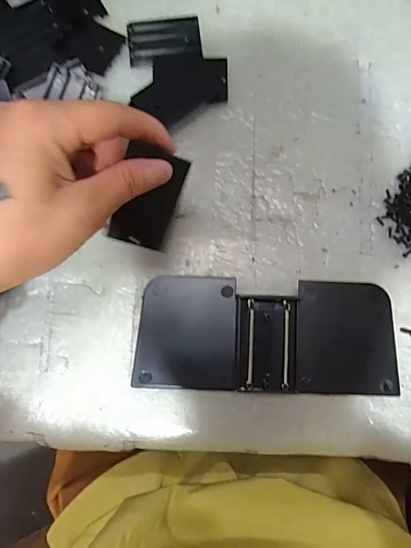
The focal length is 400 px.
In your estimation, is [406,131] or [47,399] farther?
[406,131]

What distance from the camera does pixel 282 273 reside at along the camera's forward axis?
0.278 m

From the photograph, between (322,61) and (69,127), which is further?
(322,61)

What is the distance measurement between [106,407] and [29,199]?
15.5cm

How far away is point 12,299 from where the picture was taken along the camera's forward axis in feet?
0.904

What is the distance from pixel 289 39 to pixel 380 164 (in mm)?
118

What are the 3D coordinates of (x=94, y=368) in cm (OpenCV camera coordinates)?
(-7.5, 6.4, 26.8)

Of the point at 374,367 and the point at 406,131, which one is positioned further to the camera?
the point at 406,131

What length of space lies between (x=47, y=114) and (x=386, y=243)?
0.231 metres

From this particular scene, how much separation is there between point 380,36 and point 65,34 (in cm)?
23.7

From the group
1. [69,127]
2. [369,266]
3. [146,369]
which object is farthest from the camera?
[369,266]

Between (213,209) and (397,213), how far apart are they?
131mm

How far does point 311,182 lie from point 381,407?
0.162 metres

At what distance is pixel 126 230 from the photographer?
0.235 meters

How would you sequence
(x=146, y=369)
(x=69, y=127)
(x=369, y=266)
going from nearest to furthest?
(x=69, y=127)
(x=146, y=369)
(x=369, y=266)

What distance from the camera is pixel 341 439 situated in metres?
0.264

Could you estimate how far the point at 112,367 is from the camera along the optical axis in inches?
10.58

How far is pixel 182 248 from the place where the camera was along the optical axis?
28.2 cm

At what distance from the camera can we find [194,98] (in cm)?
29.3

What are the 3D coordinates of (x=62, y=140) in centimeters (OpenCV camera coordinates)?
(-6.3, -5.9, 17.5)

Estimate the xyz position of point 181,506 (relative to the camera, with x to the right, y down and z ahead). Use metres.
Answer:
(-0.018, 0.171, 0.293)

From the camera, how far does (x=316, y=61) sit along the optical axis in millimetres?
302

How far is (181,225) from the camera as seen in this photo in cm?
28.5
